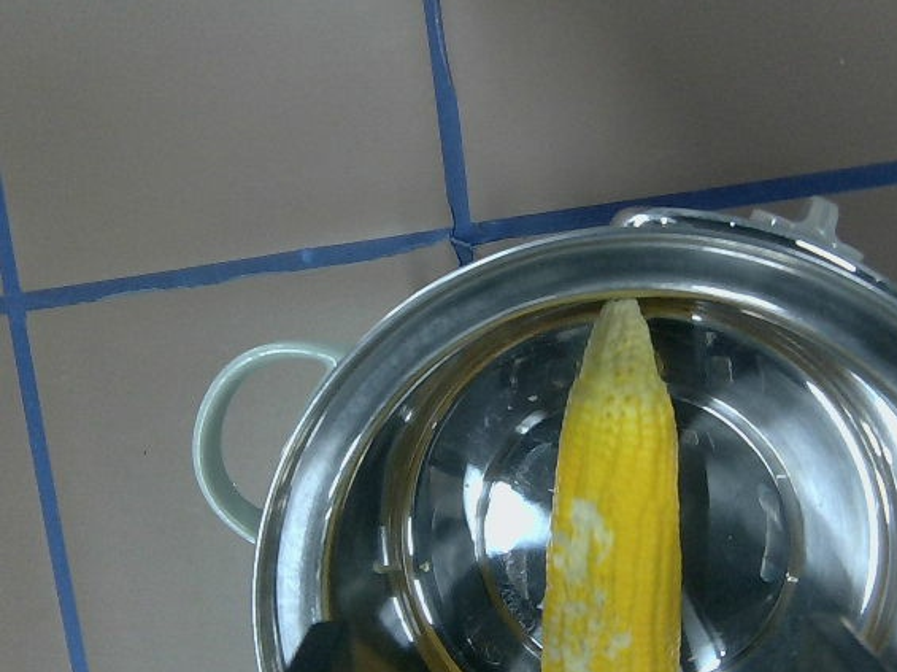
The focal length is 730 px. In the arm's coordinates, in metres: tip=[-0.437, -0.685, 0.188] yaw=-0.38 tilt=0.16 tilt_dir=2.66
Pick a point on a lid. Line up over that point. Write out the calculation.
Lid: at (848, 447)
Where the gripper would land: (589, 526)
Gap right in the picture: about 0.091 m
Gap up in the picture: about 0.020 m
Picture right, in the arm's axes = (cos(yaw), sin(yaw)) = (cos(-0.38), sin(-0.38)) = (0.929, -0.371)
Picture up, in the arm's axes = (-sin(yaw), cos(yaw)) = (0.371, 0.929)
Move = gap right * picture right + gap up * picture up = 0.091 * (0.929, -0.371) + 0.020 * (0.371, 0.929) = (0.092, -0.015) m
Target = tip + move = (-0.437, -0.685) + (0.092, -0.015) = (-0.345, -0.700) m
Distance to move = sqrt(0.092^2 + (-0.015)^2) = 0.093 m
Lined up before the move (within 0.02 m)? 0.093 >= 0.02, so no
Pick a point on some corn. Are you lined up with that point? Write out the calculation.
Corn: at (612, 602)
Where the gripper would land: (589, 526)
Gap right in the picture: about 0.007 m
Gap up in the picture: about -0.025 m
Picture right, in the arm's axes = (cos(yaw), sin(yaw)) = (cos(-0.38), sin(-0.38)) = (0.929, -0.371)
Picture up, in the arm's axes = (-sin(yaw), cos(yaw)) = (0.371, 0.929)
Move = gap right * picture right + gap up * picture up = 0.007 * (0.929, -0.371) + (-0.025) * (0.371, 0.929) = (-0.003, -0.026) m
Target = tip + move = (-0.437, -0.685) + (-0.003, -0.026) = (-0.440, -0.711) m
Distance to move = sqrt((-0.003)^2 + (-0.026)^2) = 0.026 m
Lined up (within 0.02 m)? 0.026 >= 0.02, so no
